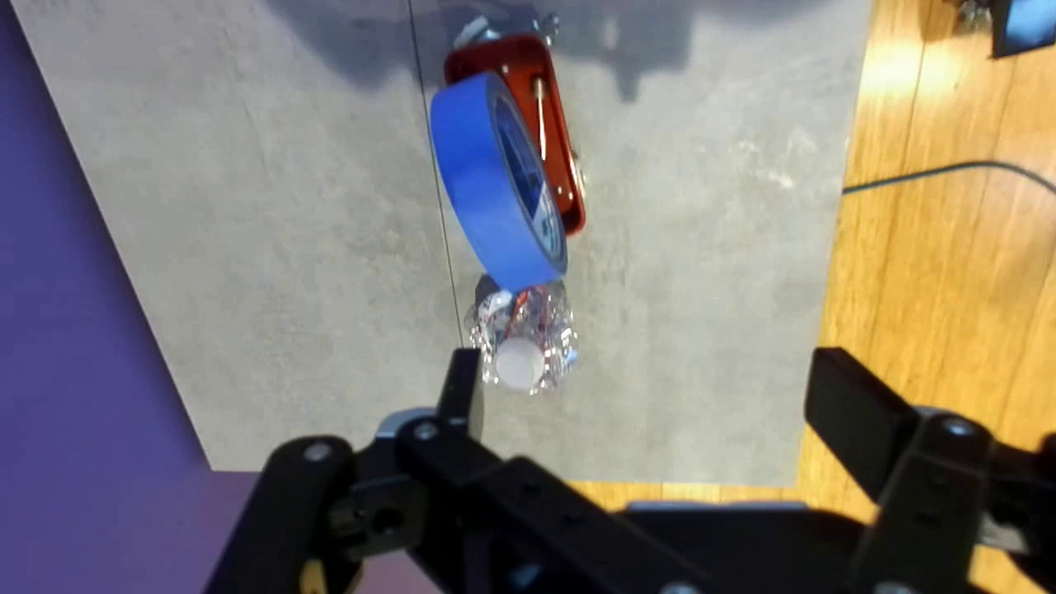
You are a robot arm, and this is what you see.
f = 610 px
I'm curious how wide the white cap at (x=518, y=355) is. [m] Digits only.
0.028
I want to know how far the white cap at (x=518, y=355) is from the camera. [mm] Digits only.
340
